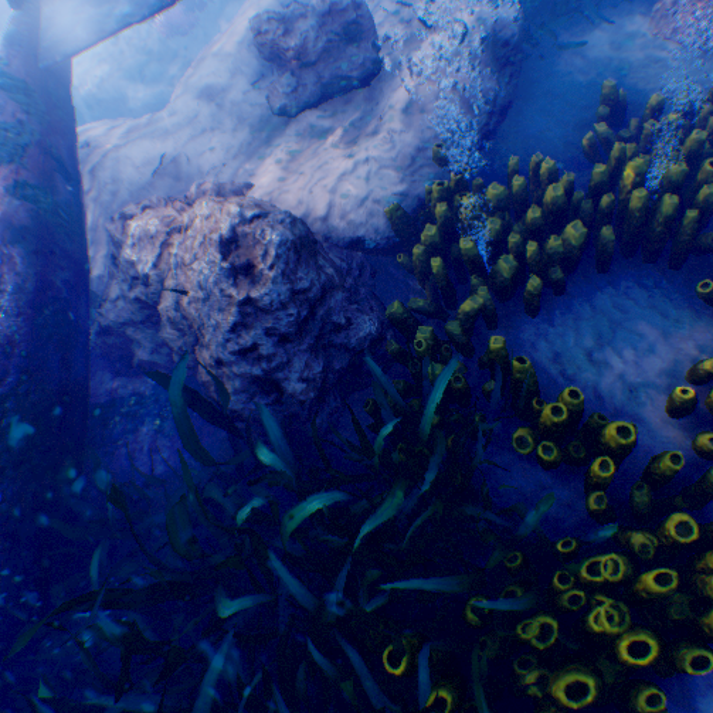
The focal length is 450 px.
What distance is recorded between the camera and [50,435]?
12.6 ft

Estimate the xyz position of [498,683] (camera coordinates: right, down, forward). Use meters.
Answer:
(0.81, 1.84, 2.70)

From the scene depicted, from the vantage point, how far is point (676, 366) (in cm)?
320

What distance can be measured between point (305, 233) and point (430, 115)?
7.14ft

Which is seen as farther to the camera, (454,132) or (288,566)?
(454,132)

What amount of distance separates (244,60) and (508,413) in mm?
6161

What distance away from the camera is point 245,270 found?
3.26m

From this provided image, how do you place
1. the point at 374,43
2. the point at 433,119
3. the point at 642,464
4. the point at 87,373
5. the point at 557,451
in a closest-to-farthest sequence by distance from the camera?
1. the point at 557,451
2. the point at 642,464
3. the point at 433,119
4. the point at 87,373
5. the point at 374,43

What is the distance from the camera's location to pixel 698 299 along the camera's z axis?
3357 mm

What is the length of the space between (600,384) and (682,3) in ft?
15.9

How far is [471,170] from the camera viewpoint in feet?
15.7

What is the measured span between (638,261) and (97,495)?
16.8ft

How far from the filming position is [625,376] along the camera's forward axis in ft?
10.8

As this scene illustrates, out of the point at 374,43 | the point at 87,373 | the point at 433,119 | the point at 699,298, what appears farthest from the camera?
the point at 374,43

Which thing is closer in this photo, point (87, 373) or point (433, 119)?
point (433, 119)

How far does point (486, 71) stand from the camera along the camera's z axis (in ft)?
14.2

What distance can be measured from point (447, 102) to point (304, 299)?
2.73 metres

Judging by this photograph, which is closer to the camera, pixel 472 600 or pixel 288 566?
pixel 472 600

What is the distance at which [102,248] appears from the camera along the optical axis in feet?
18.8

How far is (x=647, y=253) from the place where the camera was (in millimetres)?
3507

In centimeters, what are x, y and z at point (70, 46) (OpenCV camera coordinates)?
(-331, -361, 510)

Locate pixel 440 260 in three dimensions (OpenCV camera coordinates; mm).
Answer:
(669, -775, 3536)

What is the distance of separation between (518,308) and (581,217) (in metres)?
0.88
